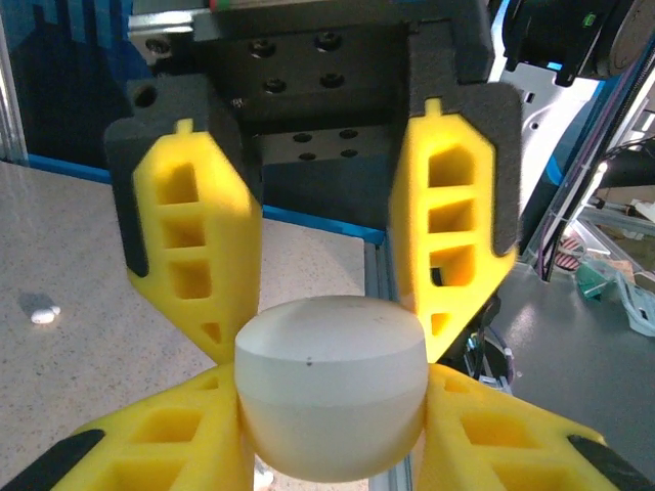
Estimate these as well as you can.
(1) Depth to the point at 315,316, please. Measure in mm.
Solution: about 80 mm
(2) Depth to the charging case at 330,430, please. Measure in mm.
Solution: about 65 mm
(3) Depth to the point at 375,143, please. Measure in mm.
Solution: about 143 mm
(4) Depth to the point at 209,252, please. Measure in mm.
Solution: about 97 mm
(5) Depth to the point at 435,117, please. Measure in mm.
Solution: about 89 mm
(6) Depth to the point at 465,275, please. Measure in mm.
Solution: about 98 mm
